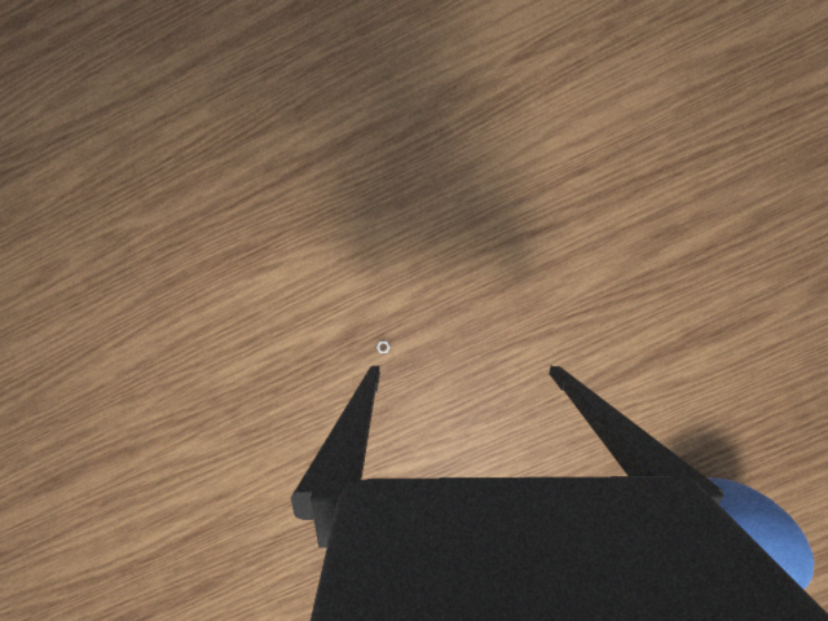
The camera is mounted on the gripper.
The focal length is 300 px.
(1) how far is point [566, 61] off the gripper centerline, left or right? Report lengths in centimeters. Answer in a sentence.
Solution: The left/right gap between the gripper fingers and point [566, 61] measures 9.3 centimeters right.
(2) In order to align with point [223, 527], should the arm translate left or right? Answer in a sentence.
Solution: The side of the gripper that point [223, 527] is on is the left.
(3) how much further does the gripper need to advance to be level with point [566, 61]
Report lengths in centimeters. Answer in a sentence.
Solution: Projected onto the approach axis, the distance from the fingertips to point [566, 61] comes to 14.2 centimeters.
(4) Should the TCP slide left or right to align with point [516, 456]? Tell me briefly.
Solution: In this image, point [516, 456] sits on the gripper's right.
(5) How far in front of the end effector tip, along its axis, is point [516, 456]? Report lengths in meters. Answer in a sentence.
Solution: Along the tool axis, point [516, 456] sits beyond the tool tip by 0.035 meters.
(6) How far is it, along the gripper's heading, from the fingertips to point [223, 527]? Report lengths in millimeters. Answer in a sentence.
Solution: Along the gripper's pointing direction, point [223, 527] lies ahead of the fingertips by 26 millimeters.
